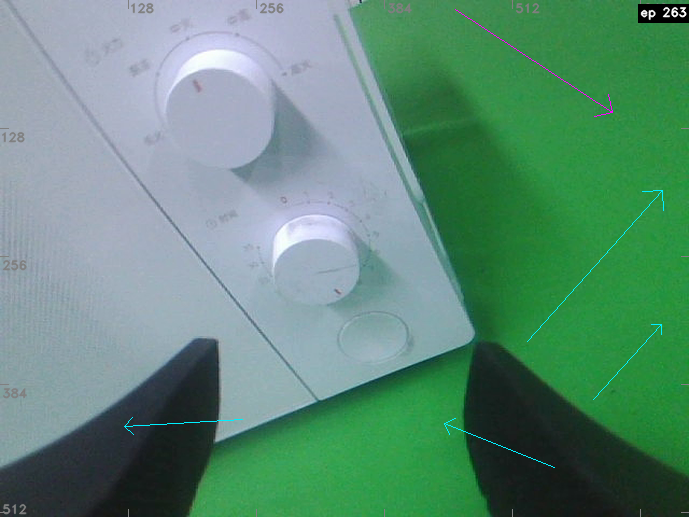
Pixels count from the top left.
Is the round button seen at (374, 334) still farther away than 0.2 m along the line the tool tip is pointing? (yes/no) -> No
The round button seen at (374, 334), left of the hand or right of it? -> Right
